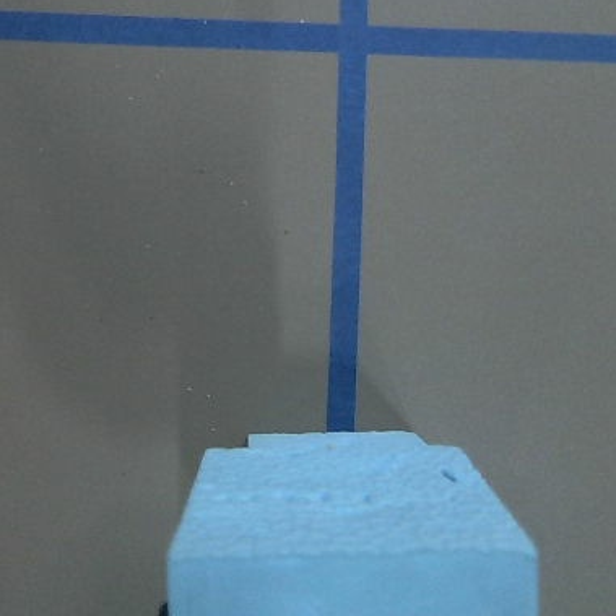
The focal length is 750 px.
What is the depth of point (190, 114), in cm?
26.3
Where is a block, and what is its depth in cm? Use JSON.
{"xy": [340, 522], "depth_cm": 13.8}
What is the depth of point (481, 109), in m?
0.268
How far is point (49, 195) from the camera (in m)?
0.261
